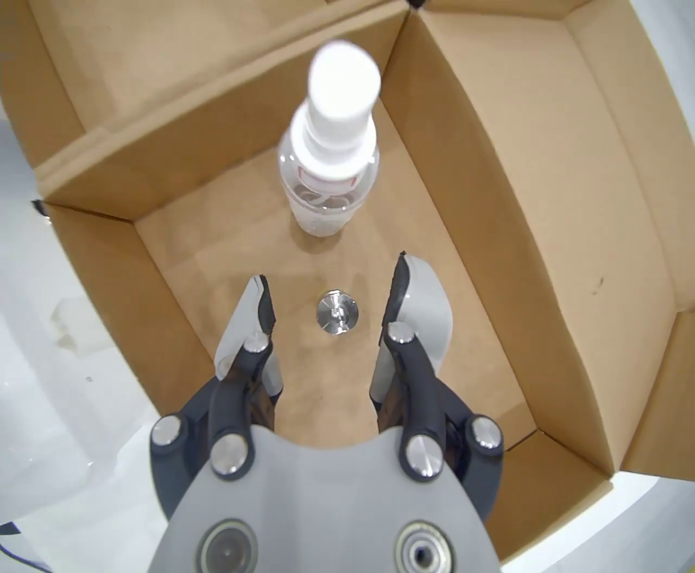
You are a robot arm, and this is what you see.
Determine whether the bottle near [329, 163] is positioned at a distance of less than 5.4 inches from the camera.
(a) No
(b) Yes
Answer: (b)
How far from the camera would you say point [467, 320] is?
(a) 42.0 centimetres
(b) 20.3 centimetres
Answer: (b)
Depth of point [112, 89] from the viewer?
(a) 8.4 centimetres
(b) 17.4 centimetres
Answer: (b)
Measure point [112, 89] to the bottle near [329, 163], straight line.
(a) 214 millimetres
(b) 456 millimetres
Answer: (a)
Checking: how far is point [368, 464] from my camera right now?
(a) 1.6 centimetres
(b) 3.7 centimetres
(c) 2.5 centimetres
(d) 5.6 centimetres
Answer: (d)
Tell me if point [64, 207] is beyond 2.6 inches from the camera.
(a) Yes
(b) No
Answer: (a)
